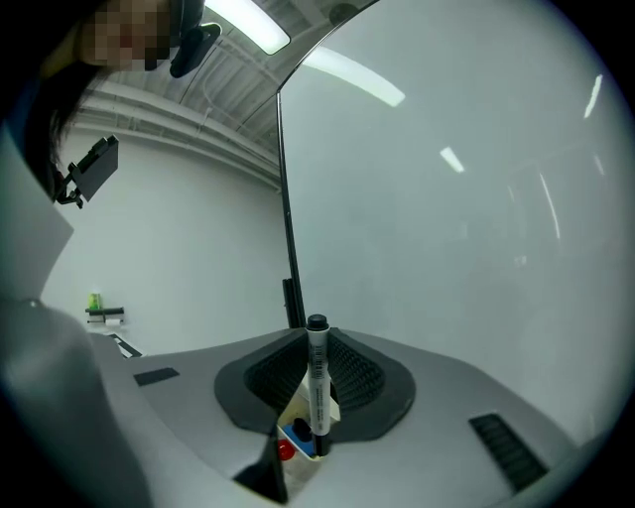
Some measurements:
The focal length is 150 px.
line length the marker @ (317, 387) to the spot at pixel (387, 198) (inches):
7.0
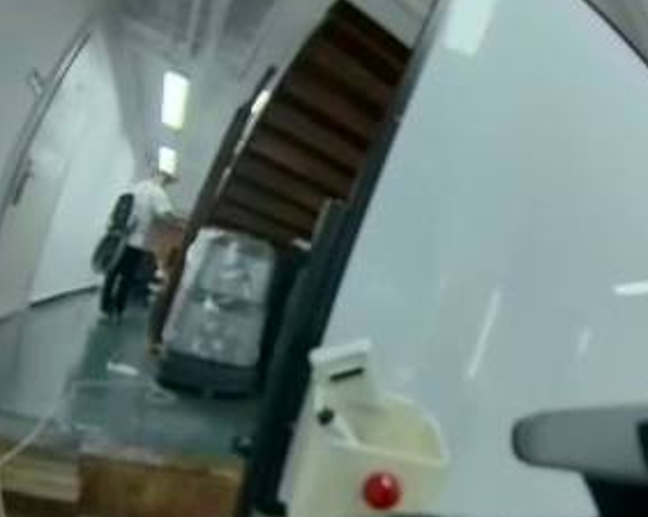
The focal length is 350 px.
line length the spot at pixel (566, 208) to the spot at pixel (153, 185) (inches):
153.4
